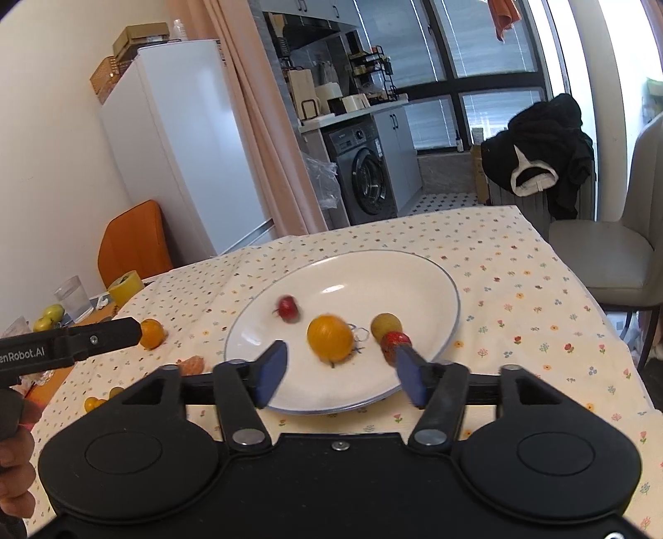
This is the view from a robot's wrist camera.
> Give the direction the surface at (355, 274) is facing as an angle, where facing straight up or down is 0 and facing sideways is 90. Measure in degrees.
about 40°
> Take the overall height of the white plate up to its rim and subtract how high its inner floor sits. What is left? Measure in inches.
about 1.3 inches
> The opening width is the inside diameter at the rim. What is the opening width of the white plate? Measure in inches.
about 7.4 inches
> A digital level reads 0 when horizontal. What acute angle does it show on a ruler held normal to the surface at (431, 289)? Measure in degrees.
about 51°
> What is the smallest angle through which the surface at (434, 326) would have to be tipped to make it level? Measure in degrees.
about 40°
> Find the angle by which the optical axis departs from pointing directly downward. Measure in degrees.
about 64°
